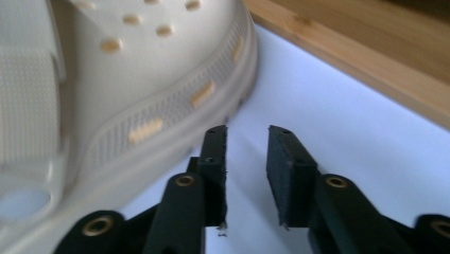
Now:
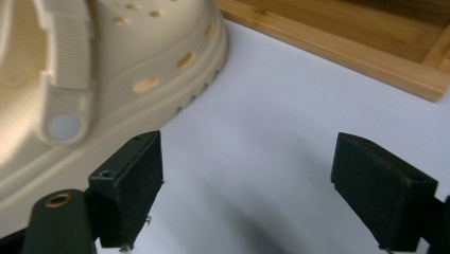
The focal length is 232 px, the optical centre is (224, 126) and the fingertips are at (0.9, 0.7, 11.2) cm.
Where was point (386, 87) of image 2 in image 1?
out of view
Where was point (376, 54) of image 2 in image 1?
out of view
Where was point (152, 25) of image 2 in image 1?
[157, 50]
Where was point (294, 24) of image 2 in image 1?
[349, 44]
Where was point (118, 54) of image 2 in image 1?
[105, 95]
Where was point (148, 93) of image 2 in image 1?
[148, 140]
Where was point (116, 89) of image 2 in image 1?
[103, 142]
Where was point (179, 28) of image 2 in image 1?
[196, 51]
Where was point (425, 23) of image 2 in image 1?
out of view
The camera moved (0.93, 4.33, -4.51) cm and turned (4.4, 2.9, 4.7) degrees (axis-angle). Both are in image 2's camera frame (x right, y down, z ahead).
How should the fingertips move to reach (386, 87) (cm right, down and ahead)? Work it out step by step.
Match in image 1: out of view, so can't triangulate
Estimated depth: about 17.0 cm
Right of the camera = (x - centre x) * depth / focal length = (386 - 224) * 17.0 / 232 = 11.9 cm
Down from the camera = (y - centre y) * depth / focal length = (87 - 126) * 17.0 / 232 = -2.9 cm
From the fingertips = (right, down, depth) - fingertips = (11.9, -2.9, 17.0) - (0.9, 0.7, 11.2) = (11.0, -3.6, 5.8) cm
Would closing now pinch that exact spot? no
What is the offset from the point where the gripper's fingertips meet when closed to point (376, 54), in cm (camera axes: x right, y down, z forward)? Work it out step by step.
Match in image 1: out of view, so can't triangulate
Estimated depth: about 17.9 cm
Right of the camera: about 11.9 cm
Down from the camera: about -5.7 cm
From the fingertips = (right, down, depth) - fingertips = (11.9, -5.7, 17.9) - (0.9, 0.7, 11.2) = (11.0, -6.4, 6.7) cm
Would closing now pinch that exact spot? no
